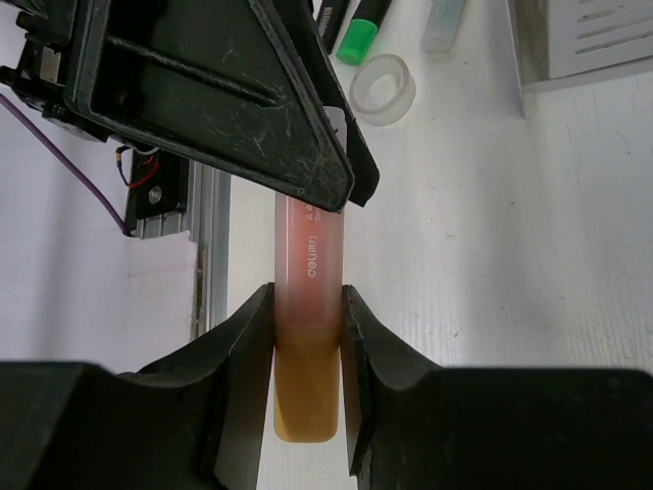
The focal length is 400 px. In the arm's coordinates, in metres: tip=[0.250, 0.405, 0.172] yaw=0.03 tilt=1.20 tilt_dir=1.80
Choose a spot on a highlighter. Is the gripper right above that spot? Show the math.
Highlighter: at (309, 232)
Going straight down, the gripper lands at: (309, 295)
Error right in the picture ~ 0.011 m
Error up in the picture ~ 0.018 m
Picture right, in the arm's axes = (cos(yaw), sin(yaw)) = (cos(0.03), sin(0.03)) = (1.000, 0.030)
Picture up, in the arm's axes = (-sin(yaw), cos(yaw)) = (-0.030, 1.000)
Move = error right * picture right + error up * picture up = 0.011 * (1.000, 0.030) + 0.018 * (-0.030, 1.000) = (0.010, 0.018) m
Target = tip + move = (0.250, 0.405) + (0.010, 0.018) = (0.260, 0.423) m
Distance to move = sqrt(0.010**2 + 0.018**2) = 0.021 m
Lined up (within 0.02 m)? 0.021 >= 0.02, so no
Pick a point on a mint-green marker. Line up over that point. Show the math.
Mint-green marker: at (365, 22)
Going straight down, the gripper lands at: (309, 295)
Error right in the picture ~ -0.023 m (as if seen from straight overhead; perspective puts the point's pixel right of the landing spot)
Error up in the picture ~ 0.248 m
Picture right, in the arm's axes = (cos(yaw), sin(yaw)) = (cos(0.03), sin(0.03)) = (1.000, 0.030)
Picture up, in the arm's axes = (-sin(yaw), cos(yaw)) = (-0.030, 1.000)
Move = error right * picture right + error up * picture up = -0.023 * (1.000, 0.030) + 0.248 * (-0.030, 1.000) = (-0.030, 0.247) m
Target = tip + move = (0.250, 0.405) + (-0.030, 0.247) = (0.220, 0.652) m
Distance to move = sqrt((-0.030)**2 + 0.247**2) = 0.249 m
Lined up already (within 0.02 m)? 0.249 >= 0.02, so no
